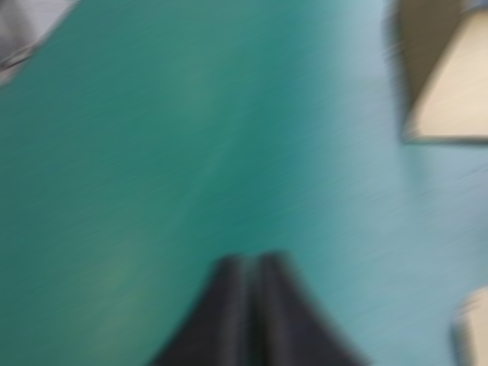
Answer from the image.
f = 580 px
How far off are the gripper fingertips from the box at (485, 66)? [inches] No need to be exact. 16 inches.
